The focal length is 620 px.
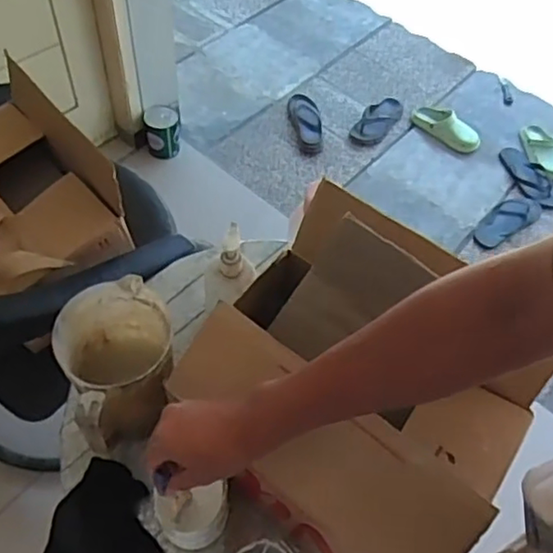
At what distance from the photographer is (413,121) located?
7.212 ft

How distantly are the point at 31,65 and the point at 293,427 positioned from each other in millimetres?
1439

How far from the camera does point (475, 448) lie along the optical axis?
2.349 feet

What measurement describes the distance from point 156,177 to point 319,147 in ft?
1.82

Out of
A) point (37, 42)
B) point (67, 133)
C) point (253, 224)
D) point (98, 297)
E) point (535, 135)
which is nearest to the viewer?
point (98, 297)

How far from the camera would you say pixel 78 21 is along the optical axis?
1.65m

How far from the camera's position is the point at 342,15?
100.71 inches

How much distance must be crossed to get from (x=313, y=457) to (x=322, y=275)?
0.24m

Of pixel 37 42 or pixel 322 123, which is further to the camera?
pixel 322 123

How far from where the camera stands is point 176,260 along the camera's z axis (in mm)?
1049

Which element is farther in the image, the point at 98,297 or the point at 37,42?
the point at 37,42

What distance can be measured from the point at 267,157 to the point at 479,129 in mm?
802

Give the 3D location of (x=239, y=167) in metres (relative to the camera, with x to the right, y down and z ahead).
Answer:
(-0.120, -0.364, 2.038)

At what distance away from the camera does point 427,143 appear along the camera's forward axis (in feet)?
7.03

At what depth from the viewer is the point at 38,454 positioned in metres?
1.44

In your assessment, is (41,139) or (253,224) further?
(253,224)

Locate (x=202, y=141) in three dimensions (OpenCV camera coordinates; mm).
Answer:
(-253, -463, 2089)

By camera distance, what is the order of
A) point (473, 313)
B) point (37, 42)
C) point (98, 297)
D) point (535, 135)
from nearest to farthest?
1. point (473, 313)
2. point (98, 297)
3. point (37, 42)
4. point (535, 135)

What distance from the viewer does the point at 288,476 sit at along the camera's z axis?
666 mm

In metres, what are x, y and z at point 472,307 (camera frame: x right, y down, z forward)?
(0.145, 0.022, 0.459)

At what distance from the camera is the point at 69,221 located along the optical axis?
1.05 metres

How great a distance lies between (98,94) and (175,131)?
11.08 inches

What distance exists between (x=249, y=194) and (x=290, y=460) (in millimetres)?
1402
